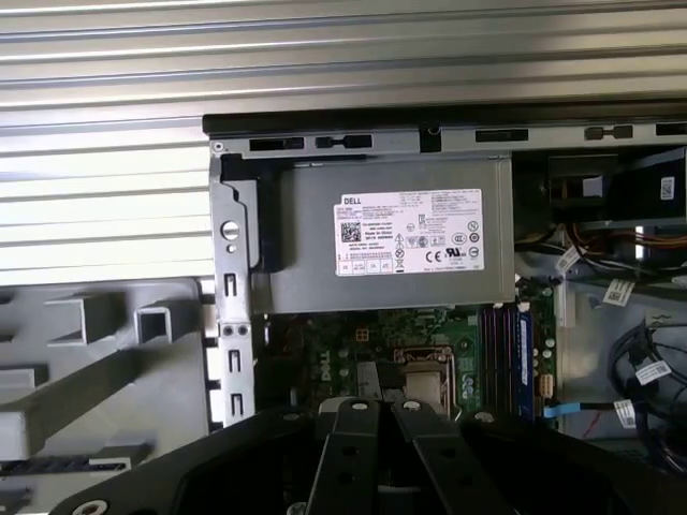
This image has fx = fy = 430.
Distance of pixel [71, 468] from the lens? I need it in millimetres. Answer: Approximately 365 millimetres.
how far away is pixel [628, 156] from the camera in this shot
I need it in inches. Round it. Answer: It's 10 inches away.
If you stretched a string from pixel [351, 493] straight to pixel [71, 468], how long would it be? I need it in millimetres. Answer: About 399 millimetres apart.
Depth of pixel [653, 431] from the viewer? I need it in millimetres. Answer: 340 millimetres.
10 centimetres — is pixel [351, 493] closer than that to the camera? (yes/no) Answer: yes
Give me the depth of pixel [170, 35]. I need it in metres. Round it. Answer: Approximately 0.37 metres.
